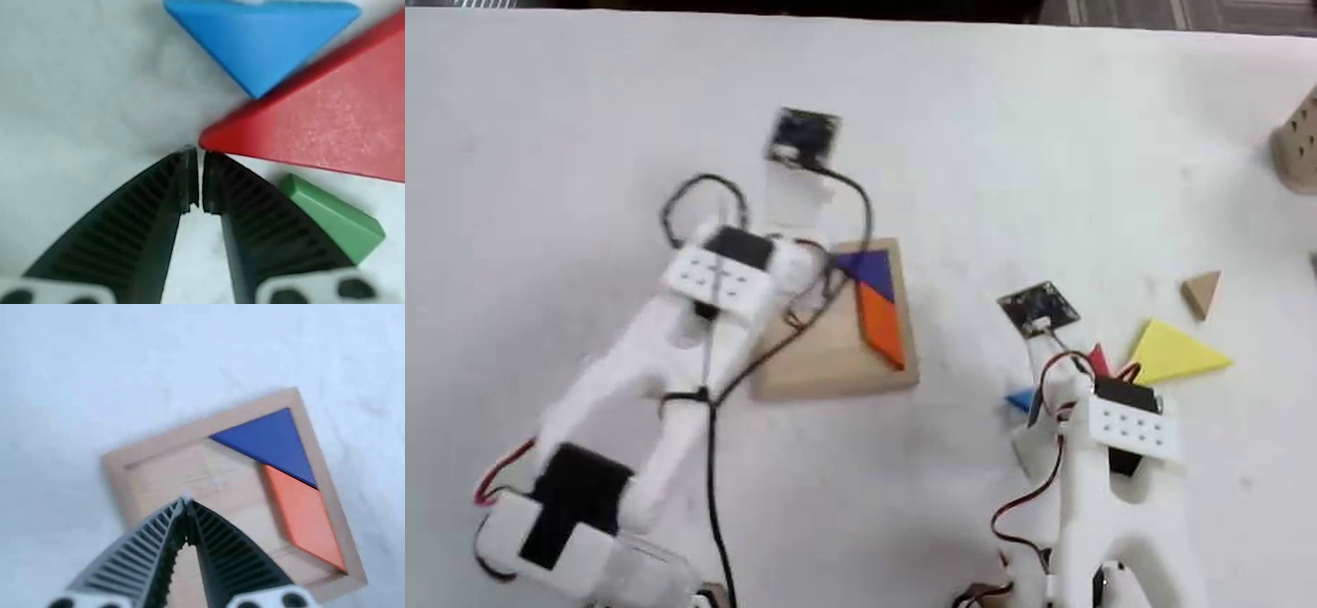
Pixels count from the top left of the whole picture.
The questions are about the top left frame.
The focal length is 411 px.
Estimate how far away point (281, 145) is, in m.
0.114
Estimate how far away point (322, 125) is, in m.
0.112
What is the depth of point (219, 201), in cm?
11.4
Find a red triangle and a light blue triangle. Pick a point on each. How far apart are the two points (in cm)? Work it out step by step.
Red triangle: pixel (378, 110), depth ≈ 11.1 cm
Light blue triangle: pixel (261, 32), depth ≈ 10.0 cm
Gap in the image plane ≈ 3.8 cm
Depth gap = 11.1 - 10.0 = 1.1 cm
Distance = √(gap in the image plane² + depth gap²) = √(3.8² + 1.1²) = 4.0 cm
